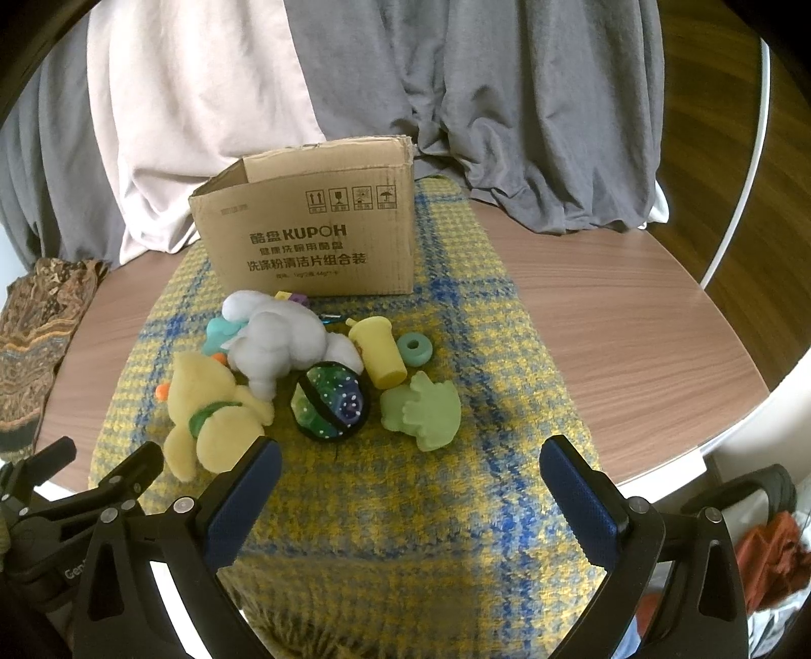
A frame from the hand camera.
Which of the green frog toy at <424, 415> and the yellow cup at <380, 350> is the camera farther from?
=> yellow cup
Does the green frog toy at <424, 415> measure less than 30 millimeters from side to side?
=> Nope
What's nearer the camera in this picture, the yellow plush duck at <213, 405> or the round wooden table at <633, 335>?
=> yellow plush duck
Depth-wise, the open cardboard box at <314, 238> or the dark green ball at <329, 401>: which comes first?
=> dark green ball
